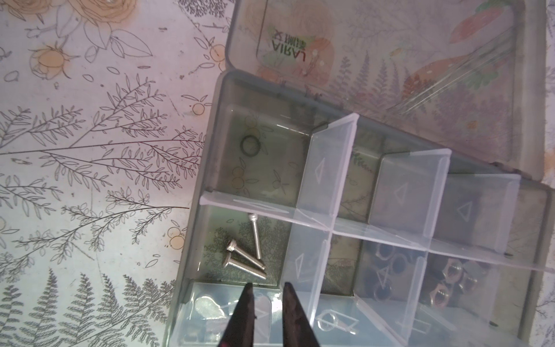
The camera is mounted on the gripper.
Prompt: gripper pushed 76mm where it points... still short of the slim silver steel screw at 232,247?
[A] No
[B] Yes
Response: [A]

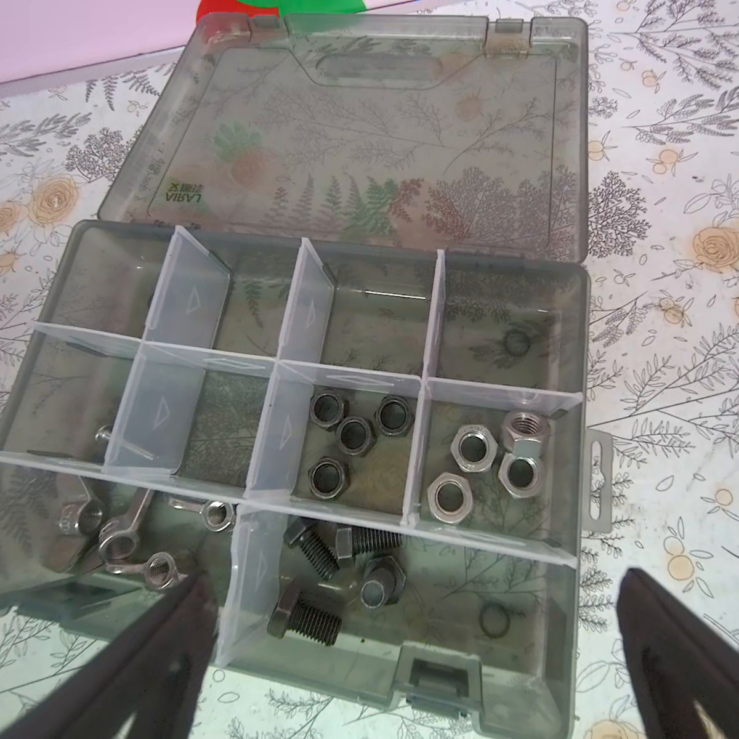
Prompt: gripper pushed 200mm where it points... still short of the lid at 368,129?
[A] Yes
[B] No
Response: [A]

